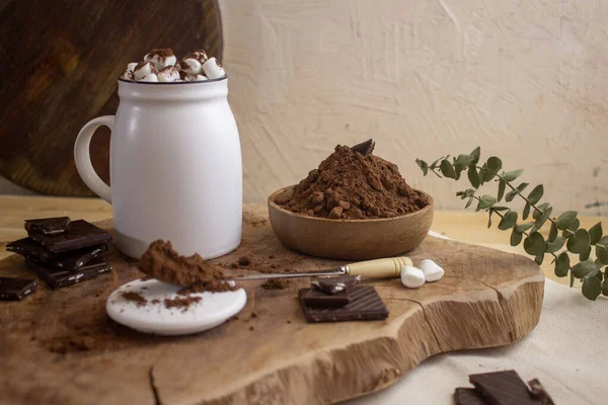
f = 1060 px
Q: How far into the scene is the wooden bowl, counting from the camera?
A: About 71.7 cm from the camera.
Q: Using depth, how far is the wooden bowl seen at column 350, row 232 from the pile of marshmallow in mug seen at column 173, row 68?
A: Estimated: 16.1 cm.
Q: What's the depth to the pile of marshmallow in mug seen at column 173, row 68?
A: It's 70.6 cm away.
Q: How far into the scene is the white ceramic mug seen at column 171, row 167, counting from the camera?
A: Its depth is about 70.1 cm.
Q: Find the depth of the stacked chocolate square seen at column 63, row 250.
A: 69.0 cm or so.
Q: Along the viewing direction, how far away is pixel column 195, row 229?
A: 71.9 cm.
